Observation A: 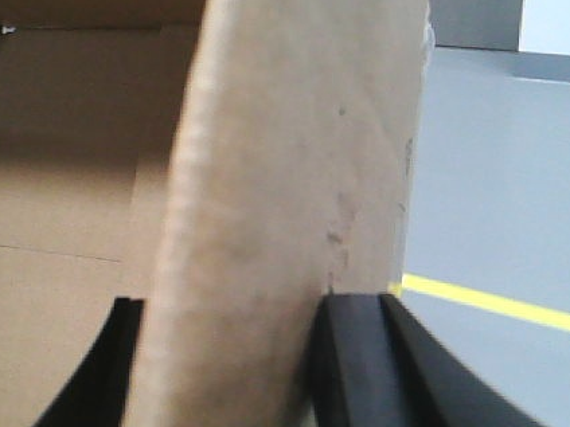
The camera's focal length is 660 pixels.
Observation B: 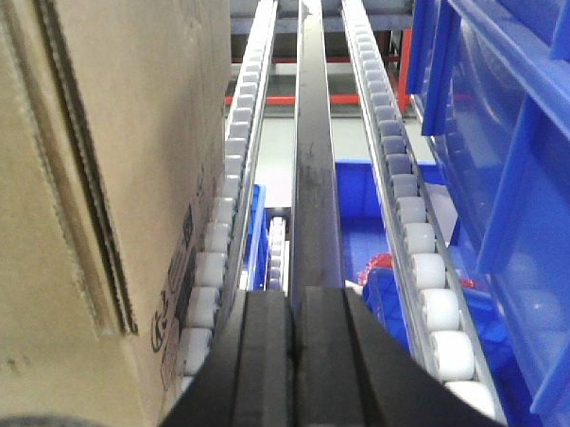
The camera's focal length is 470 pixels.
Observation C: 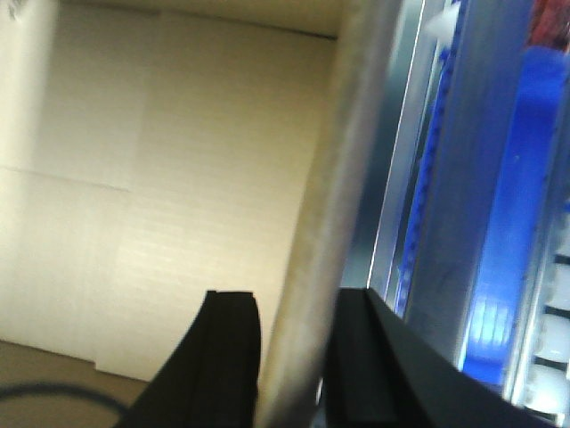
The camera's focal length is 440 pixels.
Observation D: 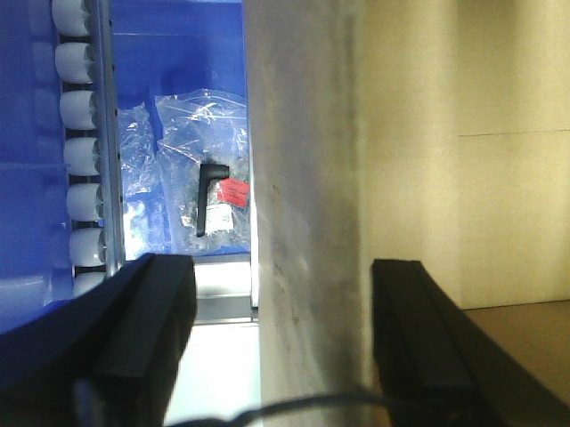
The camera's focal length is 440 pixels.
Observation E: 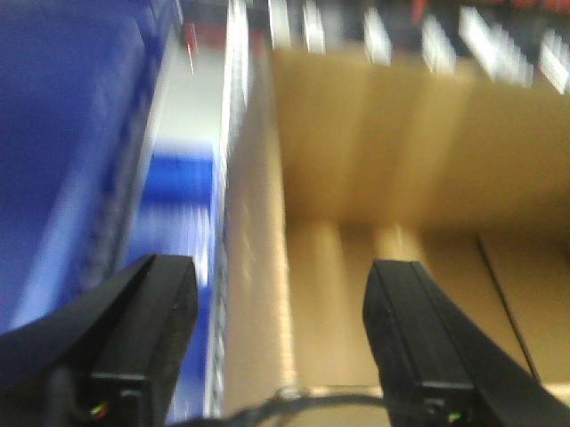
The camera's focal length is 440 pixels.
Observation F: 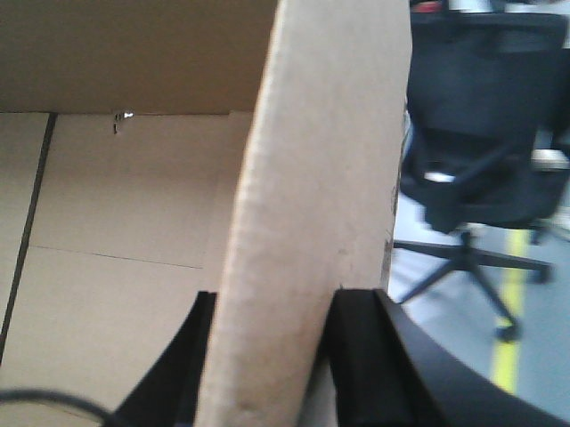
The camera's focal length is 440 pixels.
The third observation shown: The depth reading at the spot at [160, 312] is 31.9 cm.
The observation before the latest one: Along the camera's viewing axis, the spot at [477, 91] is 41.8 cm out.
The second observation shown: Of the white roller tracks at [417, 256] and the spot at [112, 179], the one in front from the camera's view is the spot at [112, 179].
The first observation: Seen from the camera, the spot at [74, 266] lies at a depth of 35.7 cm.
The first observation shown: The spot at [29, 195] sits 37.2 cm from the camera.
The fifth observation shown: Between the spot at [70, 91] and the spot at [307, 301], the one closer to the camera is the spot at [307, 301].
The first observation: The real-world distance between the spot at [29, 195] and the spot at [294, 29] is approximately 31.5 cm.
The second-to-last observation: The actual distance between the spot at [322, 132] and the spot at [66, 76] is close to 35.3 cm.
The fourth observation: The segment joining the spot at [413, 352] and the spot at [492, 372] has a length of 1.3 cm.
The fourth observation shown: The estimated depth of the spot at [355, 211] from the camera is 7.6 cm.
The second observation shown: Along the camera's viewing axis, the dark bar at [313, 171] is 42.1 cm out.
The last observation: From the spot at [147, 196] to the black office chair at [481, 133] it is 84.1 cm.
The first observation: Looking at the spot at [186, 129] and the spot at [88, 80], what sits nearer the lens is the spot at [186, 129].
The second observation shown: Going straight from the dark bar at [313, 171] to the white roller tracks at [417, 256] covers 11.8 cm.
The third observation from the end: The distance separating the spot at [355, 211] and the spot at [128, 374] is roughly 4.8 cm.
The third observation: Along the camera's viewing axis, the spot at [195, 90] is 32.1 cm out.
